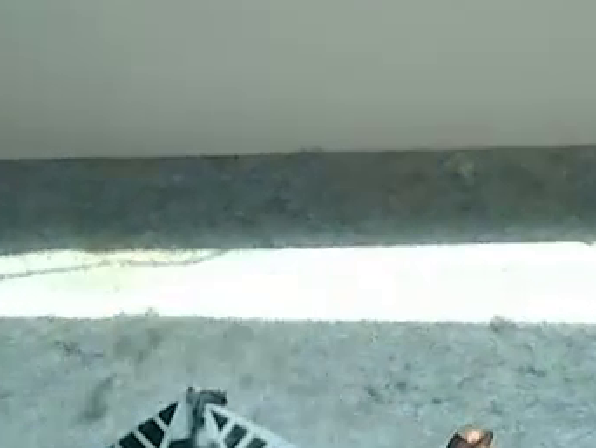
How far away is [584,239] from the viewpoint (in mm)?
435

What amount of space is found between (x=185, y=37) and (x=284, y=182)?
105 millimetres

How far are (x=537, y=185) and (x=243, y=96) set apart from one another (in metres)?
0.186

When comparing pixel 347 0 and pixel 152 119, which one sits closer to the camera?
pixel 347 0

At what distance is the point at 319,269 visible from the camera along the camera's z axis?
0.413 m

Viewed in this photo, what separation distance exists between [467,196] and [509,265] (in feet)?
0.227

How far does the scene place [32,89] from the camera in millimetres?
492

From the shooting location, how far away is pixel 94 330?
37.1cm

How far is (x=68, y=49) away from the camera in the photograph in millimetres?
479

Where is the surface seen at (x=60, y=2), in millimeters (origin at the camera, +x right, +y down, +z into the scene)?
(-139, -129, 464)

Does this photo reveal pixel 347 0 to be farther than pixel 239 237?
Yes

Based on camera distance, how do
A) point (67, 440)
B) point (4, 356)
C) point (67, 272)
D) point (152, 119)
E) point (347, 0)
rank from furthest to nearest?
point (152, 119), point (347, 0), point (67, 272), point (4, 356), point (67, 440)

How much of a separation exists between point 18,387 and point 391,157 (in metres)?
0.277

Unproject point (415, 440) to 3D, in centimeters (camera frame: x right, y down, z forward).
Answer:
(4.8, 8.8, 31.6)

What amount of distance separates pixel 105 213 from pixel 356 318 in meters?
0.170

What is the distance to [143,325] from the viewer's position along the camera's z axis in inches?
14.75

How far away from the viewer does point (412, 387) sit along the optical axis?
13.42 inches

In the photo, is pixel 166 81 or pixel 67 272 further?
pixel 166 81

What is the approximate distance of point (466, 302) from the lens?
1.278 ft

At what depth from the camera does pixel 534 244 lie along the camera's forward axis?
0.430 meters

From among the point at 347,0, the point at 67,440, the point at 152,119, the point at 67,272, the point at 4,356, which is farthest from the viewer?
the point at 152,119

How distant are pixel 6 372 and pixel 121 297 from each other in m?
0.070

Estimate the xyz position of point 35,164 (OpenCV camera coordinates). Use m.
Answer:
(-0.171, -0.039, 0.508)
